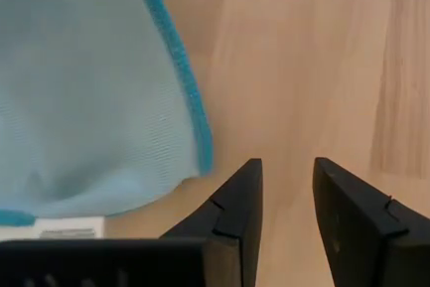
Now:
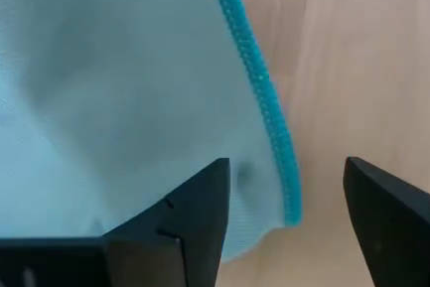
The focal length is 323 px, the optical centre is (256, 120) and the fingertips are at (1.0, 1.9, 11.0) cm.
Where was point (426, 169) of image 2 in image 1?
[316, 138]
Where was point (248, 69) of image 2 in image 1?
[172, 55]
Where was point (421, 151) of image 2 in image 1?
[313, 125]
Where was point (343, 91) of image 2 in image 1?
[251, 73]
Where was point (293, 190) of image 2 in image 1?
[208, 150]
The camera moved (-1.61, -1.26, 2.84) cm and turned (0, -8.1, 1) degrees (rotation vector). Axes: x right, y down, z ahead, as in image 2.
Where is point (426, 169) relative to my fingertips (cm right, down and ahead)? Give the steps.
Match in image 1: (316, 138)
Lens distortion: small
Corrected for the turn = (316, 138) rotated by (0, 8.1, -1) degrees = (365, 137)
Disparity in x = 365 − 426 = -61 px
Pixels from centre = 365 − 256 = 109 px
Depth = (focal length × move right − pixels from centre × move ahead) / disparity = (323 × (-1.61) − 109 × 2.84) / (-61) = (-520.03 − 309.56) / (-61) = -829.59 / (-61) = 13.6 cm
Right of the camera = (x − centre x) × depth / focal length = (426 − 256) × 13.6 / 323 = 7.2 cm
Down from the camera = (y − centre y) × depth / focal length = (169 − 120) × 13.6 / 323 = 2.1 cm
From the fingertips = (right, down, depth) − fingertips = (7.2, 2.1, 13.6) − (1.0, 1.9, 11.0) = (6.2, 0.2, 2.6) cm
Between the fingers? no
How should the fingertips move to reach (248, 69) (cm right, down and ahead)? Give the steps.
Match in image 1: (172, 55)
Lens distortion: small
Corrected for the turn = (172, 55) rotated by (0, 8.1, -1) degrees = (218, 58)
Disparity in x = 218 − 248 = -30 px
Pixels from centre = 218 − 256 = -38 px
Depth = (focal length × move right − pixels from centre × move ahead) / disparity = (323 × (-1.61) − (-38) × 2.84) / (-30) = (-520.03 − (-107.92)) / (-30) = -412.11 / (-30) = 13.7 cm
Right of the camera = (x − centre x) × depth / focal length = (248 − 256) × 13.7 / 323 = -0.3 cm
Down from the camera = (y − centre y) × depth / focal length = (69 − 120) × 13.7 / 323 = -2.2 cm
From the fingertips = (right, down, depth) − fingertips = (-0.3, -2.2, 13.7) − (1.0, 1.9, 11.0) = (-1.3, -4.1, 2.7) cm
Between the fingers? no
